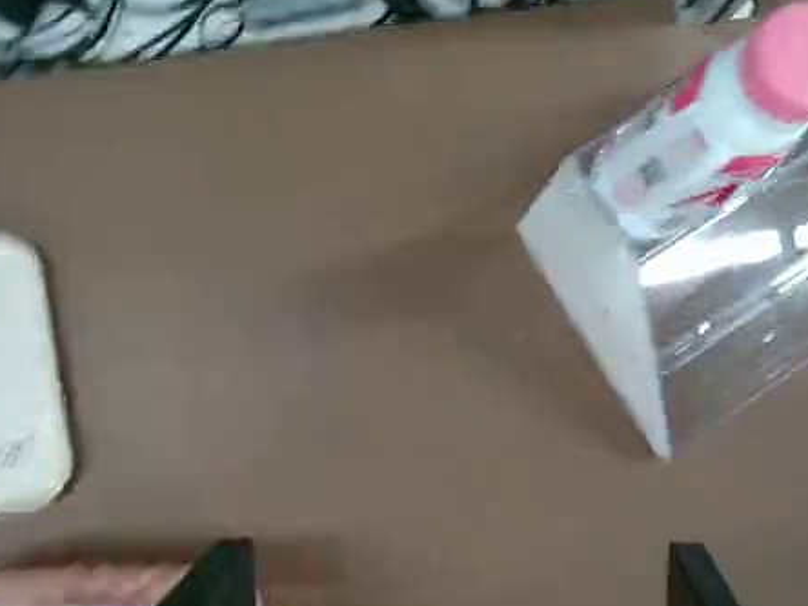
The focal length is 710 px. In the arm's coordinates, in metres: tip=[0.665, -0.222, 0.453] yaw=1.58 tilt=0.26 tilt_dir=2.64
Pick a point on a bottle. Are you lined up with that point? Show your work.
Bottle: pixel (672, 166)
Spot straight below the gripper: (435, 435)
Gap right in the image: about 0.099 m
Gap up in the image: about 0.135 m
Image right, in the arm's axes = (cos(yaw), sin(yaw)) = (cos(1.58), sin(1.58)) = (-0.009, 1.000)
Image up, in the arm's axes = (-sin(yaw), cos(yaw)) = (-1.000, -0.009)
Move = gap right * image right + gap up * image up = 0.099 * (-0.009, 1.000) + 0.135 * (-1.000, -0.009) = (-0.136, 0.098) m
Goal = tip + move = (0.665, -0.222) + (-0.136, 0.098) = (0.529, -0.124) m
Length of the move = sqrt((-0.136)^2 + 0.098^2) = 0.168 m
Lined up (within 0.02 m)? 0.168 >= 0.02, so no
